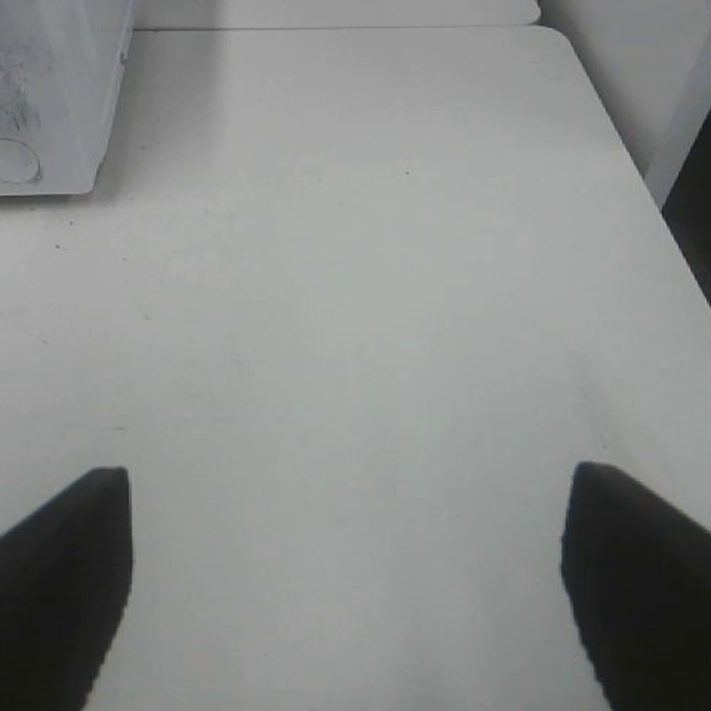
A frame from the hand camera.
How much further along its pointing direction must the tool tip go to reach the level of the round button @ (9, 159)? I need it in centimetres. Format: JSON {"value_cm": 39.0}
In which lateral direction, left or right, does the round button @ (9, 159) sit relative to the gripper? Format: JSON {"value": "left"}
